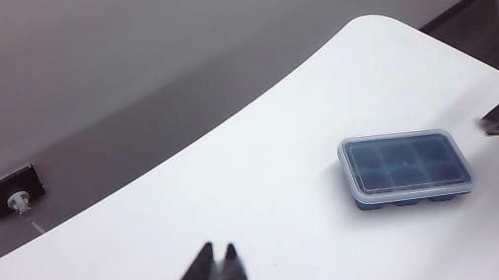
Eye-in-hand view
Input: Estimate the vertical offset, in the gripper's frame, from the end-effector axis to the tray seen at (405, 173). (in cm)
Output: Move the gripper 20 centimetres down.
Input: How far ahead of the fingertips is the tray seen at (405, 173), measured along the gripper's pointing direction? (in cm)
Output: 25 centimetres from the fingertips.
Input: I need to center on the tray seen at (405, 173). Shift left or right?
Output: Pretty sure it's right.
